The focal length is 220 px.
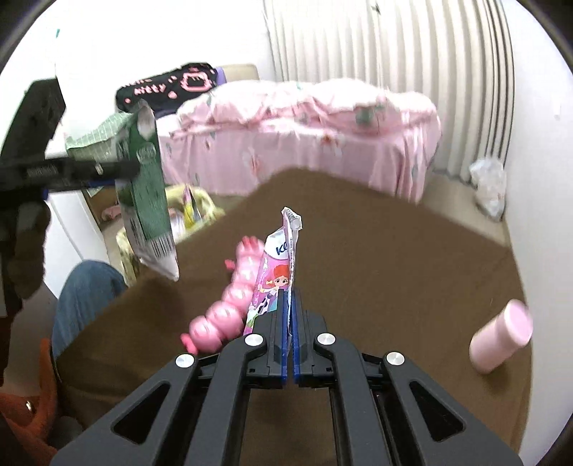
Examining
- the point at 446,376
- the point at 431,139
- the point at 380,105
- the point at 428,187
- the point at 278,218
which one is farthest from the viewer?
the point at 428,187

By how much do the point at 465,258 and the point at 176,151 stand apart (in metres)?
1.36

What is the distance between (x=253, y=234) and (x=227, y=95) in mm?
625

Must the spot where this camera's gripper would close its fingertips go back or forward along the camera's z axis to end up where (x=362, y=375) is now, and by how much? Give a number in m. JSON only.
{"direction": "back", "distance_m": 0.072}

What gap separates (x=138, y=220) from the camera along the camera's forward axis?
17.3cm

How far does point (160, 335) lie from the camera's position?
18.7 cm

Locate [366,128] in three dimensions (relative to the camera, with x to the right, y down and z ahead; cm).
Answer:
(17.7, -25.0, 42.5)

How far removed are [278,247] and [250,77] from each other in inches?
107.00

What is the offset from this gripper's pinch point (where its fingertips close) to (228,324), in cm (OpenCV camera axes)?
(-5.2, 3.7, 5.2)

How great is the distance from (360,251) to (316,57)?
8.544 feet

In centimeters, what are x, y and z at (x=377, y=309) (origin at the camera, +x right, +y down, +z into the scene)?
(9.7, 7.3, 21.5)

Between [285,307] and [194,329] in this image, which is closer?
[285,307]

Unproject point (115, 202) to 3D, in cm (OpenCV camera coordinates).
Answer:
(-153.8, -34.4, 153.7)

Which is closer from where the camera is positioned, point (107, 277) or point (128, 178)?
point (128, 178)

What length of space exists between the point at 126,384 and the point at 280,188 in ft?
1.27

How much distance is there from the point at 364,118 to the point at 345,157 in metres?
0.12

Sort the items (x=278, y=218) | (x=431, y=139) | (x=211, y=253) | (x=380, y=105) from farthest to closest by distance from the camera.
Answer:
(x=431, y=139) → (x=380, y=105) → (x=278, y=218) → (x=211, y=253)

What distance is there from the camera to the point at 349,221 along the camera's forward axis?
1.085ft

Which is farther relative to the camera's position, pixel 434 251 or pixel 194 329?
pixel 434 251

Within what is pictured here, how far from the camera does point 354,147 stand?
47.4 centimetres

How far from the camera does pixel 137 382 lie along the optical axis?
14.3 centimetres

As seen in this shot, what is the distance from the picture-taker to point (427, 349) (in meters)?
0.17

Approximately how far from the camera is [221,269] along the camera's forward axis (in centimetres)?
25.6

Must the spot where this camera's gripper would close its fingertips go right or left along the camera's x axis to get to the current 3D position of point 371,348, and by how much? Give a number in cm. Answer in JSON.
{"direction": "right", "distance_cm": 7.9}

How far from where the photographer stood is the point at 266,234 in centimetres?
30.5

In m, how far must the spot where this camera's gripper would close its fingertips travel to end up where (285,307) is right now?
0.03

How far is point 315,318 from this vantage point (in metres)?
0.10
